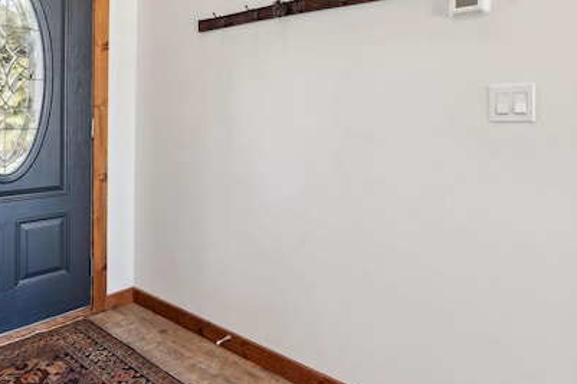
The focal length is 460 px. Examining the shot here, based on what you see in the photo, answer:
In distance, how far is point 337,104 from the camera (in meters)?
1.95

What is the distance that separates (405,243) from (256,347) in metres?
0.96

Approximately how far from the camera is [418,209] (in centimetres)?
179

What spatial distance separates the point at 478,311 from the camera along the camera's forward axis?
1.70 m

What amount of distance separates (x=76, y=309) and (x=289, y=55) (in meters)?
1.93

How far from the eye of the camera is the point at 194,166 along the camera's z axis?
2.54m

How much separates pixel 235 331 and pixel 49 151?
139 centimetres

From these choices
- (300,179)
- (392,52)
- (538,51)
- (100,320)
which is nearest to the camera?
(538,51)

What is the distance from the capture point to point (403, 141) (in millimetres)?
1789

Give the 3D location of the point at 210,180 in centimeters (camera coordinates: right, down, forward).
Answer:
(-42, -6, 247)

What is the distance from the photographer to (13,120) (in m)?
2.26

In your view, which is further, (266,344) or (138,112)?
(138,112)

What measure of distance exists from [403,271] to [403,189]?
1.02 ft

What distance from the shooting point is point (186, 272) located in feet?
8.72

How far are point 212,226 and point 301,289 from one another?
629mm

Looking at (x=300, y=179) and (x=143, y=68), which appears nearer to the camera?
(x=300, y=179)

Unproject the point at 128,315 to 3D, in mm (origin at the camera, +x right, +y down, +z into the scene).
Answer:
(-970, 741, 2790)

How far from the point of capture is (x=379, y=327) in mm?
1933

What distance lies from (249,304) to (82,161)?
126 centimetres

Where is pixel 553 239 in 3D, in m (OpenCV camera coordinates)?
(0.80, 0.14, 1.55)

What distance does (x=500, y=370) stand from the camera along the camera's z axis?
5.53 ft

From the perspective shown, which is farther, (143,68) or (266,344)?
(143,68)

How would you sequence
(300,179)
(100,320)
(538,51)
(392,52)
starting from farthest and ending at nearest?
(100,320) > (300,179) > (392,52) > (538,51)
